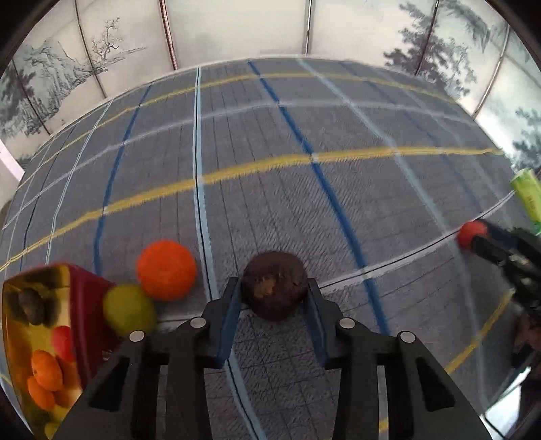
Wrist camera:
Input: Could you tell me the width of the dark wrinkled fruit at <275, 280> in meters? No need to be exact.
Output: 0.04 meters
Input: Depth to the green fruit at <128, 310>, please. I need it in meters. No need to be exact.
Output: 0.09 meters
